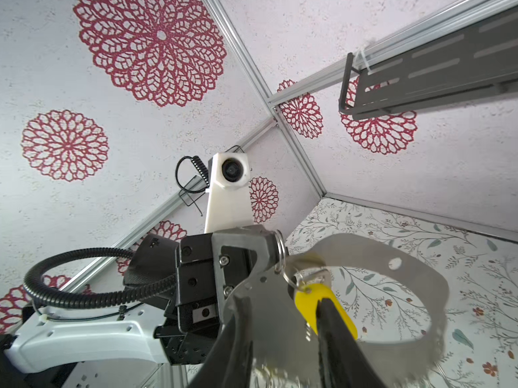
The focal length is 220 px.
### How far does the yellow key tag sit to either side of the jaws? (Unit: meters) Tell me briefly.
Close to 0.012 m right.

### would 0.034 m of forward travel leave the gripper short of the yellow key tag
no

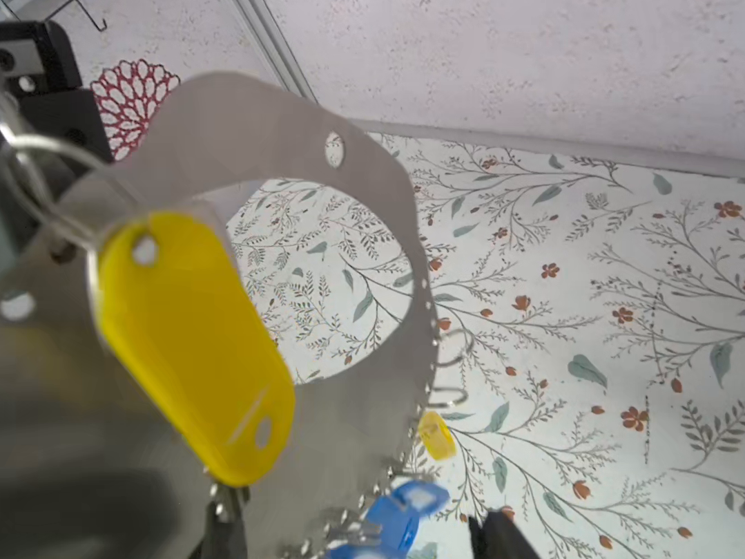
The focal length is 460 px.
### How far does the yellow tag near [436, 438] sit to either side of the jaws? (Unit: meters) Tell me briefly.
Close to 0.061 m right.

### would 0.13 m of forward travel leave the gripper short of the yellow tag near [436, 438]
yes

